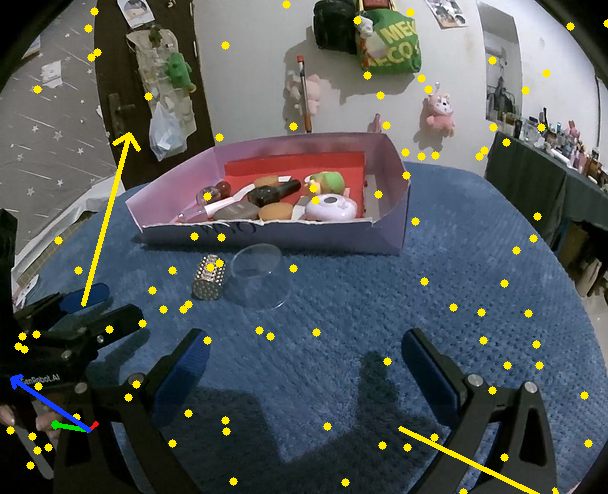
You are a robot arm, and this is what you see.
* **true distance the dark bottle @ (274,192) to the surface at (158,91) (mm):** 1122
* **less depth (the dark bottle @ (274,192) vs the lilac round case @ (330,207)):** lilac round case
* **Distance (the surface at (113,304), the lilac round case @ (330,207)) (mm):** 253
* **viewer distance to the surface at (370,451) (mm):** 85
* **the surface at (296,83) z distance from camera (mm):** 992
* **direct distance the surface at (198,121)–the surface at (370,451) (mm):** 1615
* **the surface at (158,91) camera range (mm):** 740
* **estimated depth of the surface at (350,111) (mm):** 1095
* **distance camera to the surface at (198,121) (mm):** 1154
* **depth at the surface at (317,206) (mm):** 225
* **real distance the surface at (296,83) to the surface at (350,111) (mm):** 348
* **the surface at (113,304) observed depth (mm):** 184
